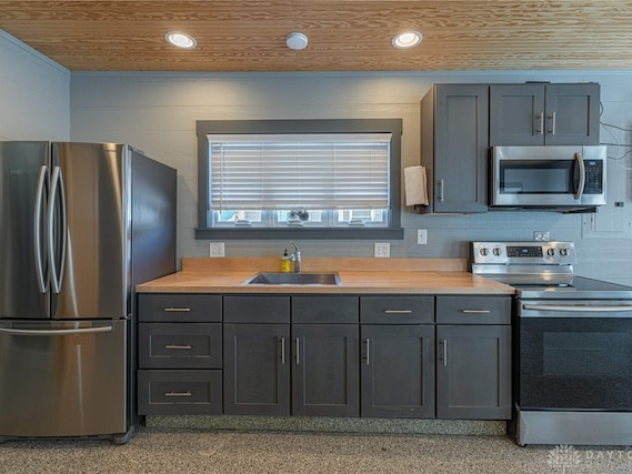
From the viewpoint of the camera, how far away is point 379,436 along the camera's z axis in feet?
6.89

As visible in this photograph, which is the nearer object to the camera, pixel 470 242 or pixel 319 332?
pixel 319 332

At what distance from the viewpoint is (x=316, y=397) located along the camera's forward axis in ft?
6.77

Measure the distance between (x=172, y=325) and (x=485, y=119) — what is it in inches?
97.0

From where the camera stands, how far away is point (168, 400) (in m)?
2.08

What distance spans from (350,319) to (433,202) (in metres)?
1.02

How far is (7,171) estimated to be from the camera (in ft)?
6.28

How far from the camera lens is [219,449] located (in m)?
1.98

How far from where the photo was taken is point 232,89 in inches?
108

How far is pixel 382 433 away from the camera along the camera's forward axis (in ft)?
6.98

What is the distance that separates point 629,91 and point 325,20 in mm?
2488

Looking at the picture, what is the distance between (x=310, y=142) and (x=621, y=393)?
257cm

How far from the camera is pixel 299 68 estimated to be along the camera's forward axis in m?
2.64

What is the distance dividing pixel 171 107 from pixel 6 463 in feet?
8.29

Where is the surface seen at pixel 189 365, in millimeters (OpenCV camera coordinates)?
(-777, 791, 2071)

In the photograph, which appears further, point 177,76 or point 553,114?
point 177,76

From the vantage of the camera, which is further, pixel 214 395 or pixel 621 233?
pixel 621 233

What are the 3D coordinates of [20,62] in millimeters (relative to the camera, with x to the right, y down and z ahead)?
(-2009, -1185, 2292)

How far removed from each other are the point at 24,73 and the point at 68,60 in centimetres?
33

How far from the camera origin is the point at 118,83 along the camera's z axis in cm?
273

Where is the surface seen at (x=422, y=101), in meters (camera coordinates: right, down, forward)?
(0.83, -1.05, 2.62)
